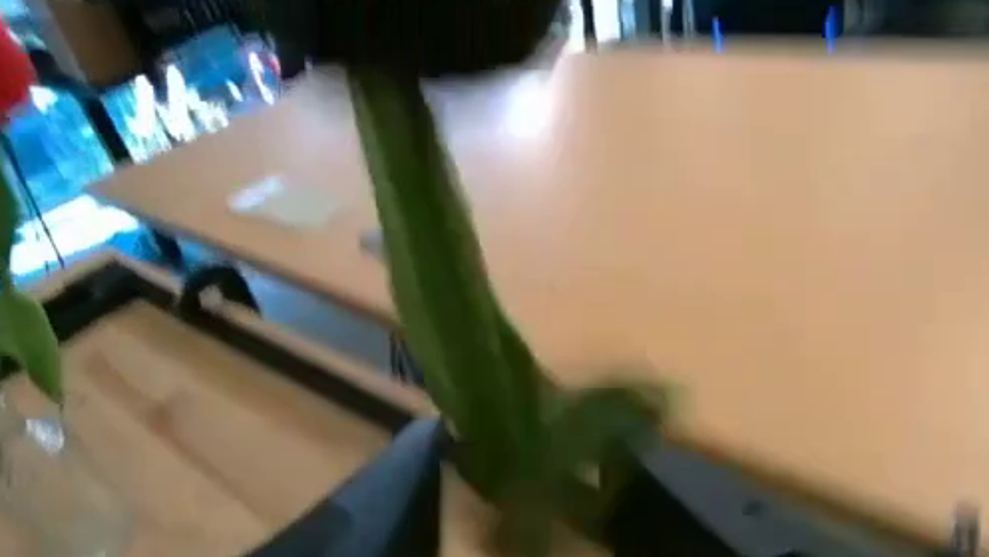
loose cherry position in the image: Can't see any loose cherry.
